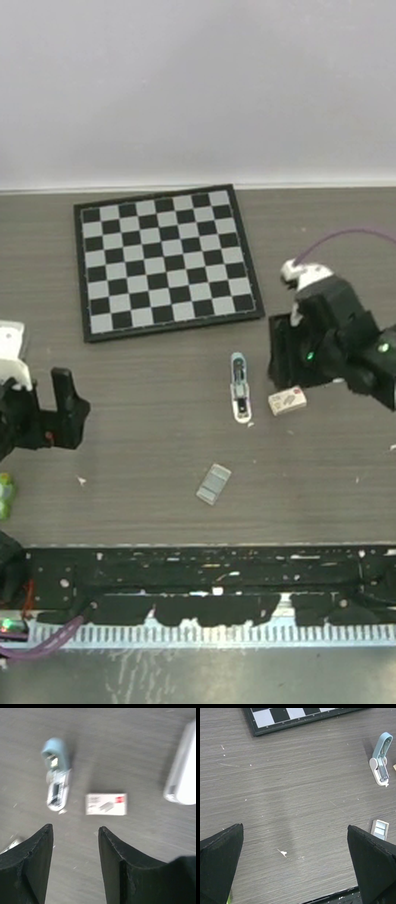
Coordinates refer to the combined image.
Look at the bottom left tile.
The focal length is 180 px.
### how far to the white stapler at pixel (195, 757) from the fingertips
15.8 cm

